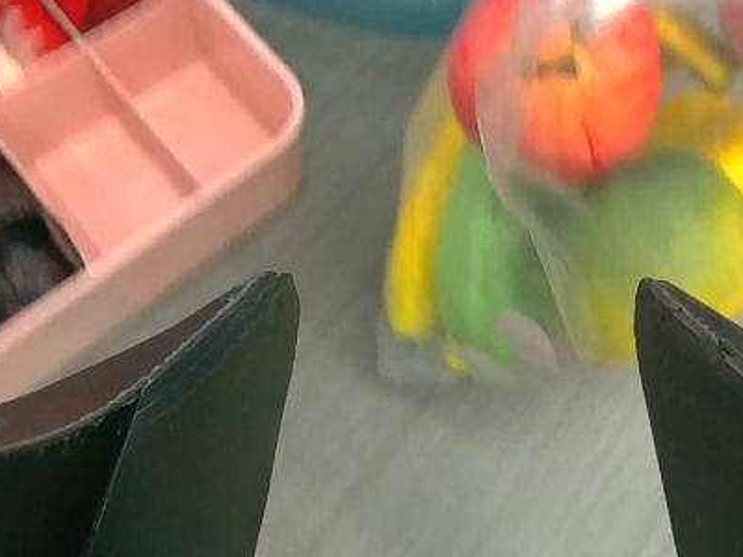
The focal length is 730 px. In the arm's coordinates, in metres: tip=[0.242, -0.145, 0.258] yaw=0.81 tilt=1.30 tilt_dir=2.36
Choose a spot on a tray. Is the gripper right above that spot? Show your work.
Tray: pixel (151, 130)
Going straight down, the gripper lands at: (435, 435)
Offset right in the picture: about -0.162 m
Offset up in the picture: about 0.160 m
Picture right, in the arm's axes = (cos(yaw), sin(yaw)) = (cos(0.81), sin(0.81)) = (0.689, 0.724)
Picture up, in the arm's axes = (-sin(yaw), cos(yaw)) = (-0.724, 0.689)
Move = offset right * picture right + offset up * picture up = -0.162 * (0.689, 0.724) + 0.160 * (-0.724, 0.689) = (-0.227, -0.007) m
Goal = tip + move = (0.242, -0.145) + (-0.227, -0.007) = (0.015, -0.152) m
Length of the move = sqrt((-0.227)^2 + (-0.007)^2) = 0.227 m
Lined up (within 0.02 m)? 0.227 >= 0.02, so no
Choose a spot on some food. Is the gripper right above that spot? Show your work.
Food: pixel (580, 112)
Going straight down, the gripper lands at: (435, 435)
Offset right in the picture: about 0.033 m
Offset up in the picture: about 0.061 m
Picture right, in the arm's axes = (cos(yaw), sin(yaw)) = (cos(0.81), sin(0.81)) = (0.689, 0.724)
Picture up, in the arm's axes = (-sin(yaw), cos(yaw)) = (-0.724, 0.689)
Move = offset right * picture right + offset up * picture up = 0.033 * (0.689, 0.724) + 0.061 * (-0.724, 0.689) = (-0.021, 0.066) m
Goal = tip + move = (0.242, -0.145) + (-0.021, 0.066) = (0.221, -0.079) m
Length of the move = sqrt((-0.021)^2 + 0.066^2) = 0.069 m
Lined up (within 0.02 m)? 0.069 >= 0.02, so no
